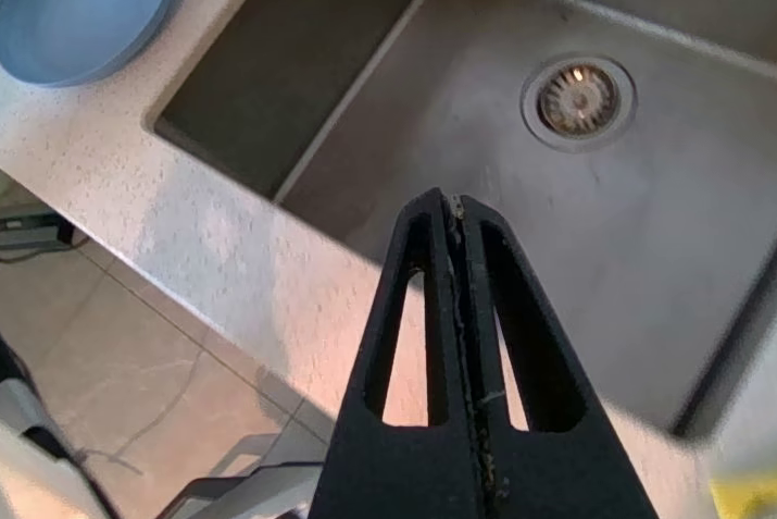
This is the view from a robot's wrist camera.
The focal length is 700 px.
(1) Splitting the image down the middle, would the left piece hold less or more of the round drain than the right piece?
Solution: Less.
(2) If I poke the round drain on its right side, will it slide toward the centre of the photo?
Solution: Yes.
